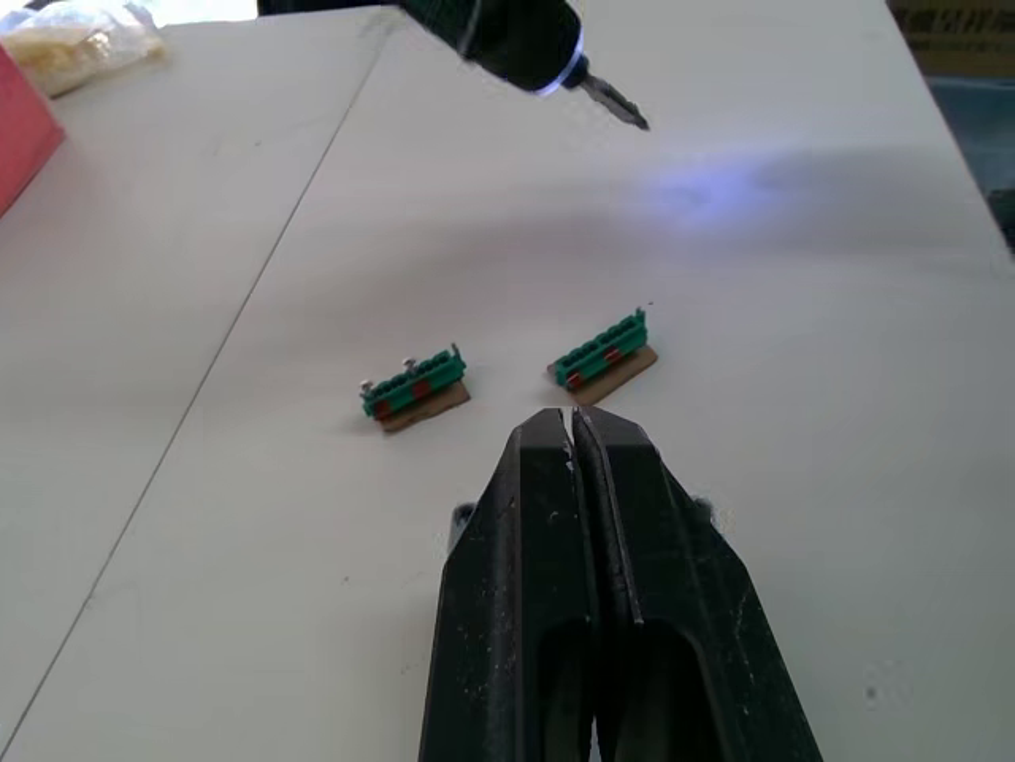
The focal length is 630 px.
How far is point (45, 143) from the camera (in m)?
0.48
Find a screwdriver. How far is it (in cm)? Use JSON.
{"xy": [527, 40], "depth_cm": 25.7}
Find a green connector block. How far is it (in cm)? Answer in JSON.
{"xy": [582, 364], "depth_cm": 27.2}
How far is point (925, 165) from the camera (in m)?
0.35
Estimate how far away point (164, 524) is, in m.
0.27
